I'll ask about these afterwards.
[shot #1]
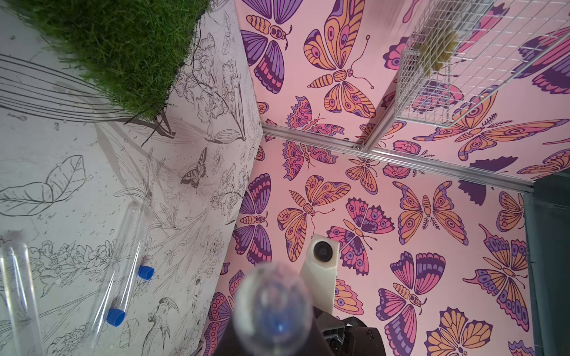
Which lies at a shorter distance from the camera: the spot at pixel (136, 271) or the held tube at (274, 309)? the held tube at (274, 309)
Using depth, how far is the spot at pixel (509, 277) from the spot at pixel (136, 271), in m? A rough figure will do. 0.98 m
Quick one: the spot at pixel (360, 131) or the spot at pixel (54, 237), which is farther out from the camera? the spot at pixel (360, 131)
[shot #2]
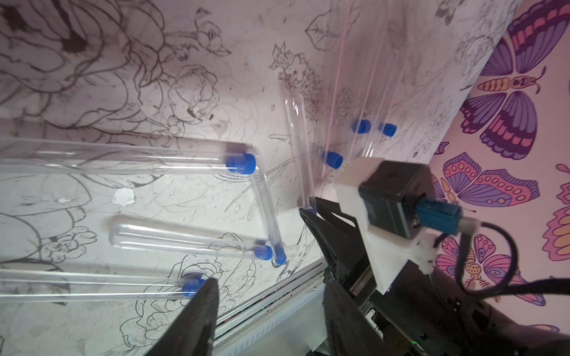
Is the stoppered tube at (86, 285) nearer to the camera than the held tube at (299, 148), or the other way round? the stoppered tube
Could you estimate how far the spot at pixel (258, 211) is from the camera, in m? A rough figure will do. 0.21 m
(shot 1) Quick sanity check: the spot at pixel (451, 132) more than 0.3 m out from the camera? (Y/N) Y
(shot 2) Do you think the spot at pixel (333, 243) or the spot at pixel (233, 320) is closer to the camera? the spot at pixel (333, 243)
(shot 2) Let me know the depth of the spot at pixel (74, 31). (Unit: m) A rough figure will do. 0.08 m
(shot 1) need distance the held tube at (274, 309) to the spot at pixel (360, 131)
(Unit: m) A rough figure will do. 0.74 m
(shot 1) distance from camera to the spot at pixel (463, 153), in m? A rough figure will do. 0.70 m
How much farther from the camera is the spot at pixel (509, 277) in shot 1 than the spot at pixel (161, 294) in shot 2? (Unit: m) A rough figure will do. 0.49 m
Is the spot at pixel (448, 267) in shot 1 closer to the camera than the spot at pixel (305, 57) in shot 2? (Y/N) N
